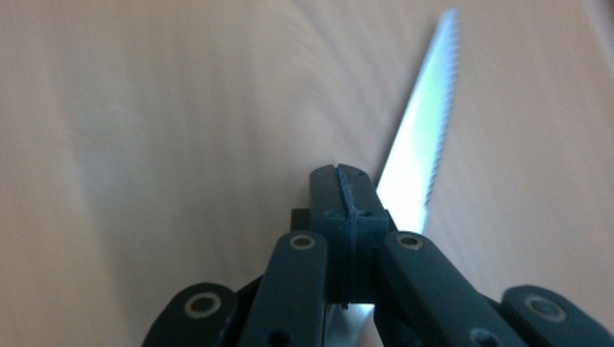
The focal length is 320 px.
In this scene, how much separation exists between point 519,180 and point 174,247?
0.12 meters

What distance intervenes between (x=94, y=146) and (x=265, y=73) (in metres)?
0.07

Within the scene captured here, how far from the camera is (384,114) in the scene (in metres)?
0.12

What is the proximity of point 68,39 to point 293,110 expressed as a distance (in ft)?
0.29

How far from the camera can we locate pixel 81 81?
0.12m

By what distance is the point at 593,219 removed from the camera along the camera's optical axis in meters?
0.11

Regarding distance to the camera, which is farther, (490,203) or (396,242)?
(490,203)

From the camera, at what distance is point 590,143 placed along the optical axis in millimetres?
113

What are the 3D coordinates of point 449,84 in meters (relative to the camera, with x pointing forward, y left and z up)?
(0.115, -0.053, 0.033)

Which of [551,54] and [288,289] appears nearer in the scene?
[288,289]

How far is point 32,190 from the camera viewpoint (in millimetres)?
114

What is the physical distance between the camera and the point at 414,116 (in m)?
0.11

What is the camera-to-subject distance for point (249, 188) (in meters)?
0.11

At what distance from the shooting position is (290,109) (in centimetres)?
11.5

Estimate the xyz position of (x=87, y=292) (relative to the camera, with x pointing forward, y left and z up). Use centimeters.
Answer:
(11.1, 7.8, -4.3)

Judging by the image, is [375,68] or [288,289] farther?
[375,68]

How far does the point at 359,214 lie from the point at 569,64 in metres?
0.11

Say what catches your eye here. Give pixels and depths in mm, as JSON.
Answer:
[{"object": "blurred tray", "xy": [145, 109], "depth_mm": 116}, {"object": "toothed blade", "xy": [423, 123], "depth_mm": 114}]
